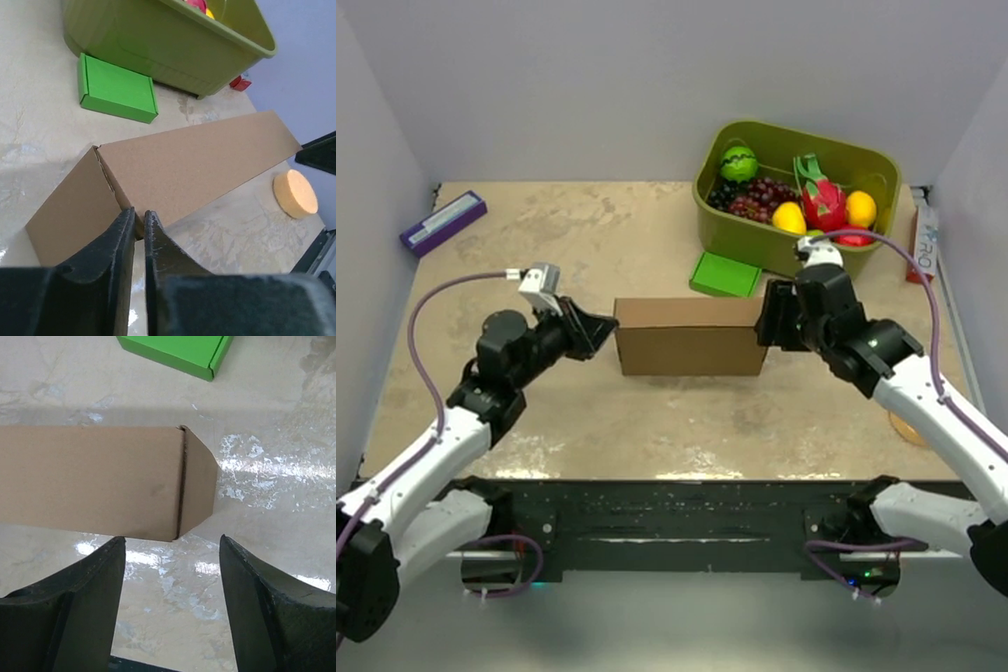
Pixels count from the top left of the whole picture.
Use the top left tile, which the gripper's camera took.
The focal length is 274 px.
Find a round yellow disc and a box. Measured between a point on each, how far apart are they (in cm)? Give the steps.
Round yellow disc: at (295, 194), depth ~ 58.1 cm
Box: at (185, 165), depth ~ 19.1 cm
Gap in the image plane ~ 28.5 cm
Depth gap = 58.1 - 19.1 = 39.0 cm
Straight-line distance = sqrt(gap in the image plane**2 + depth gap**2) = sqrt(28.5**2 + 39.0**2) = 48.3 cm
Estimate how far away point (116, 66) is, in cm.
44.3
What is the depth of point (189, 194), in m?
0.18
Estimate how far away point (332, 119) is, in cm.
66.3
